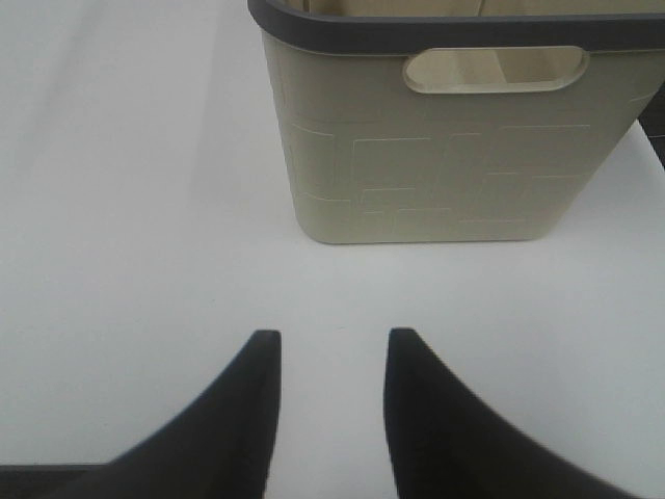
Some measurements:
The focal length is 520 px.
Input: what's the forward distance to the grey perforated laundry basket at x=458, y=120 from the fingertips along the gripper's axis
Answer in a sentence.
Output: Along the tool axis, the grey perforated laundry basket at x=458, y=120 sits beyond the tool tip by 200 millimeters.
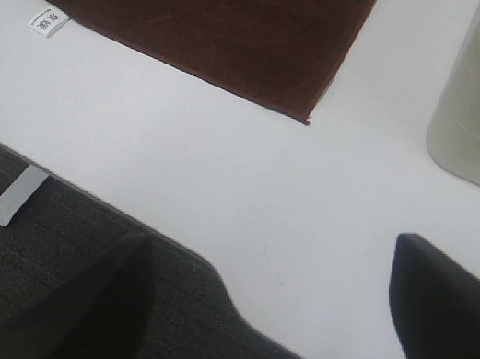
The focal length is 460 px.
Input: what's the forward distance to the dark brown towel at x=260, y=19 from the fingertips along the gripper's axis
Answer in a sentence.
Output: Along the tool axis, the dark brown towel at x=260, y=19 sits beyond the tool tip by 379 millimeters.
